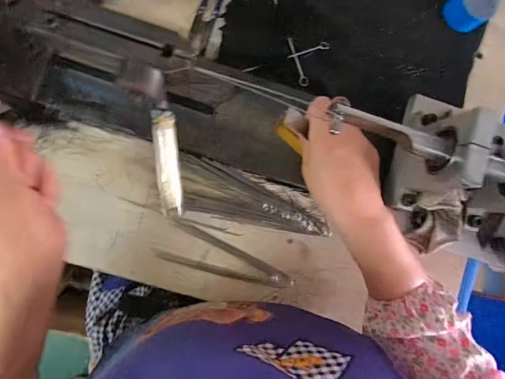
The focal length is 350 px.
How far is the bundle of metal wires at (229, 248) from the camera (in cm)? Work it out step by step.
Endpoints: (166, 212), (290, 284)
Real span ~ 17.3 cm
Apparent span = sqrt((290 - 166)**2 + (284 - 212)**2) = 143 px
Distance from the camera = focal length * real span / apparent span = 350 * 17.3 / 143 = 42.3 cm
